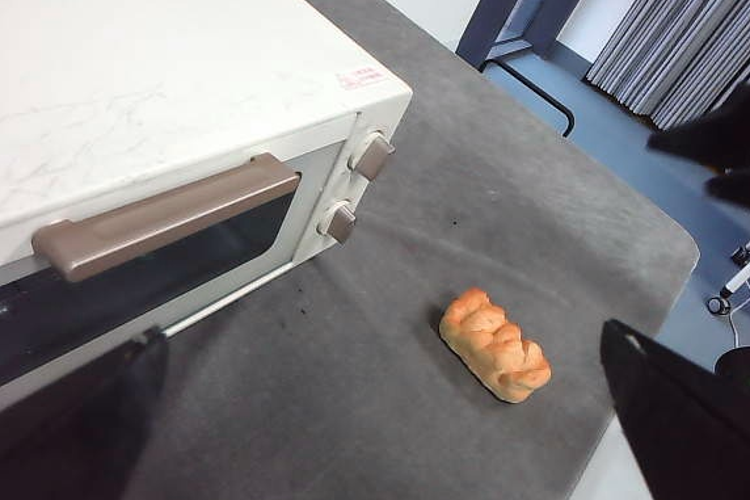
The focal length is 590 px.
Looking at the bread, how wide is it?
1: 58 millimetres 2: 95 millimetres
1
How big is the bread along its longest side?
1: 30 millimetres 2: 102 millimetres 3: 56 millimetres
2
